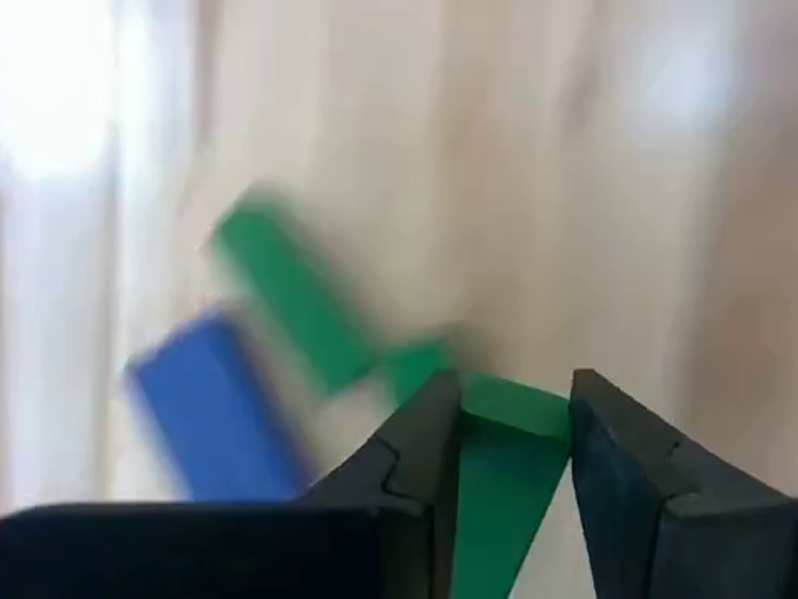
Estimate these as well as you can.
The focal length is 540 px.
Operator: Move the end effector until it points at the green block at (501, 475) — how far in each direction, sideways and vertical?
Robot: 0.3 centimeters to the left; 0.9 centimeters down
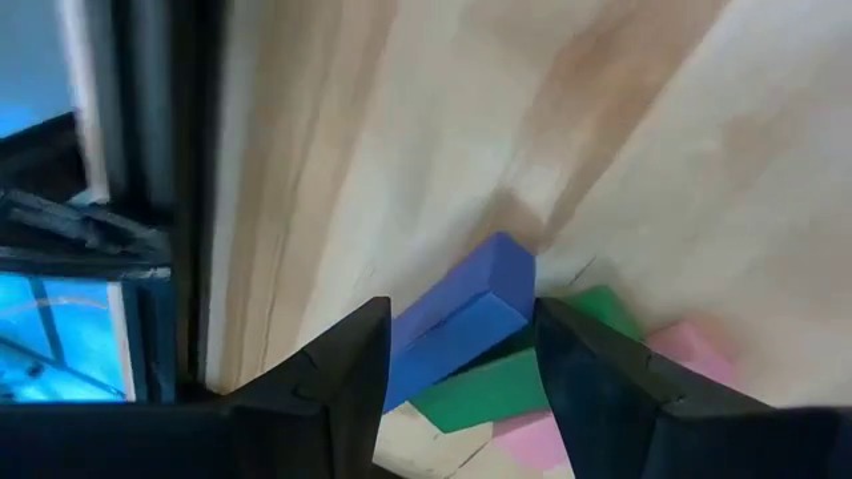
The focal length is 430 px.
Operator: Move the end effector until it points at the green block at (493, 390) — how far in each direction, sideways and vertical?
Robot: 0.8 centimeters to the right; 2.6 centimeters down
